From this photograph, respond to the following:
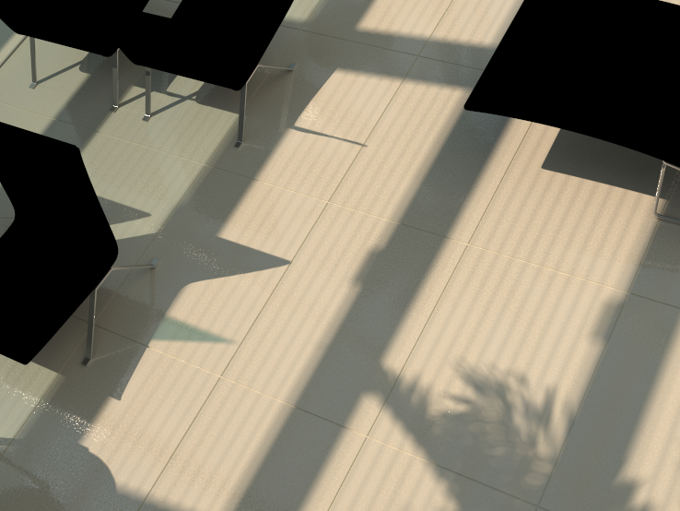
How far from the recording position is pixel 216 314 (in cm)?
415

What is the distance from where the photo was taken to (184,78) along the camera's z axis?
5.23 metres

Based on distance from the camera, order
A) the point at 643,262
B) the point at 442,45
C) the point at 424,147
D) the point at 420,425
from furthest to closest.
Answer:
the point at 442,45 > the point at 424,147 > the point at 643,262 > the point at 420,425

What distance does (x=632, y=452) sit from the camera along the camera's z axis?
3.28 meters

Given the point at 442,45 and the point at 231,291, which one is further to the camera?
the point at 442,45

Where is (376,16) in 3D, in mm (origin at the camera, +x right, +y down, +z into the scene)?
(230, -1448, 5195)

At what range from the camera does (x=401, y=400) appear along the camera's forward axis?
3.65m

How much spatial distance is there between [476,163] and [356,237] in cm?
76

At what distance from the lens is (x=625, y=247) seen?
387cm

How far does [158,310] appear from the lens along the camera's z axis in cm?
424

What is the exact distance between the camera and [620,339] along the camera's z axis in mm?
3596

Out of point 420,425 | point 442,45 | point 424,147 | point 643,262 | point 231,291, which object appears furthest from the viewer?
point 442,45

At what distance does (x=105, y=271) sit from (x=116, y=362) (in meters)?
0.46

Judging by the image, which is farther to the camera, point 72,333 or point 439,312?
point 72,333

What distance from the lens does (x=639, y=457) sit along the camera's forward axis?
326 centimetres

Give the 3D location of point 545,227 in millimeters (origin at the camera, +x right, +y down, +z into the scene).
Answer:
(1027, -139, 4037)

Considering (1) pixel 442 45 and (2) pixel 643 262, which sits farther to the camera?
(1) pixel 442 45

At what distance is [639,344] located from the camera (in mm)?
3561

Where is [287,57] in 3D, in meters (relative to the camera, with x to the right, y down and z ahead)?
(-0.31, -1.19, 5.15)

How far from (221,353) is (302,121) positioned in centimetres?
153

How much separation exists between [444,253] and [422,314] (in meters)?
0.37

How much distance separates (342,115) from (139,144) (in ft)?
4.04

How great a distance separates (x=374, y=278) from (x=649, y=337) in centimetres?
135
